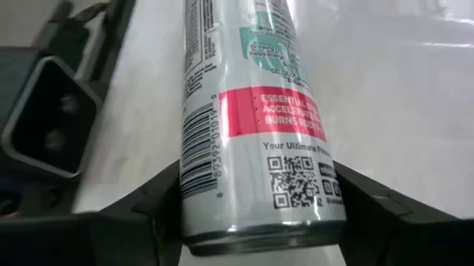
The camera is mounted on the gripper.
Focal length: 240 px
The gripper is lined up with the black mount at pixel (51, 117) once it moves 86 mm to the left and 27 mm up.
